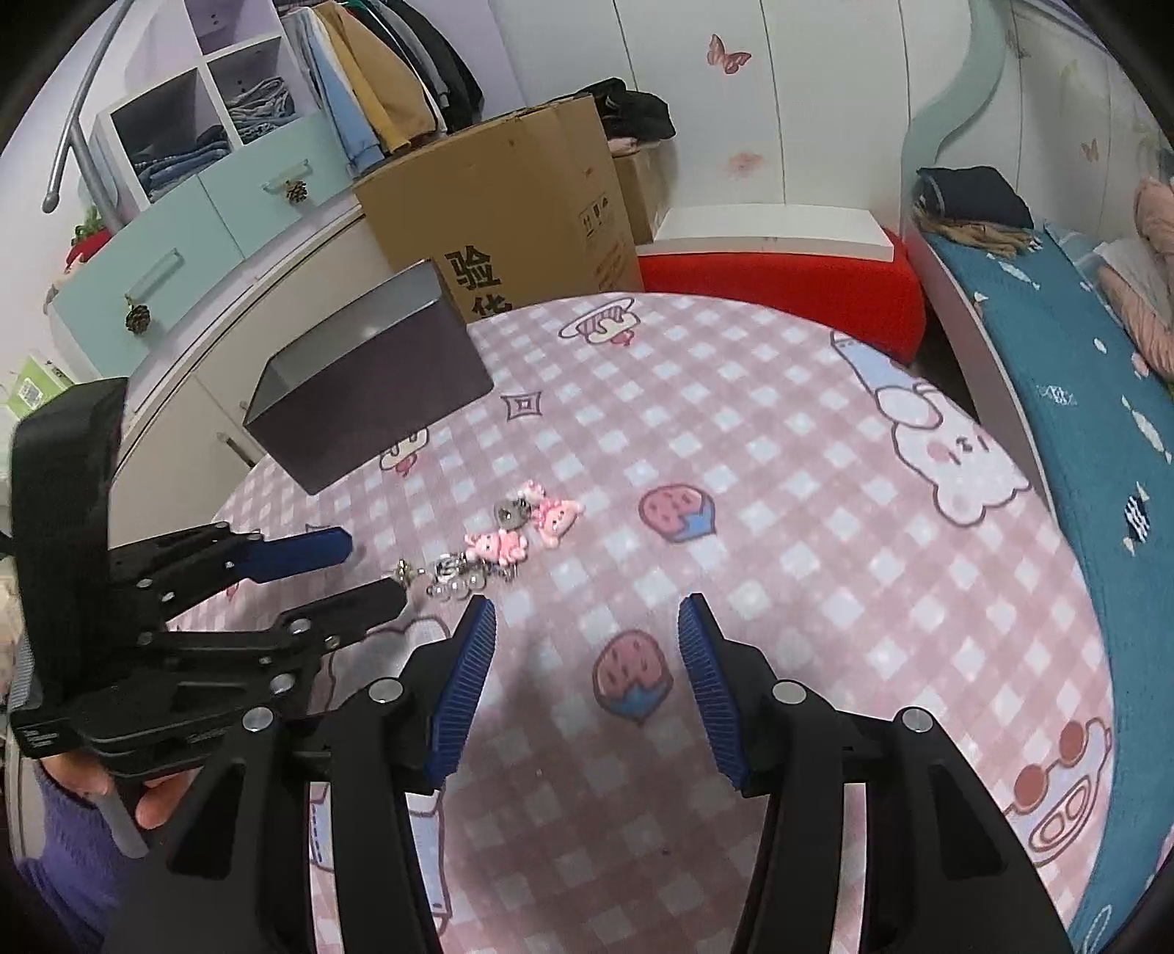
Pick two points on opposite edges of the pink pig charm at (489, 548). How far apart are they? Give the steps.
True span ~ 2.5 cm
Edges: (467, 548), (526, 548)
Apparent span = 526 - 467 = 59 px
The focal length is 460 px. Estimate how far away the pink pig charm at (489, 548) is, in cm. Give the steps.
Distance from the camera = focal length * true span / apparent span = 460 * 2.5 / 59 = 19.5 cm
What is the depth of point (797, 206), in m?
1.051
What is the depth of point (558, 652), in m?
0.156
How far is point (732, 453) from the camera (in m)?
0.188
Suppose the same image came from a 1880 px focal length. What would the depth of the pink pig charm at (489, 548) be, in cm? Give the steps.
Distance from the camera = focal length * true span / apparent span = 1880 * 2.5 / 59 = 79.7 cm
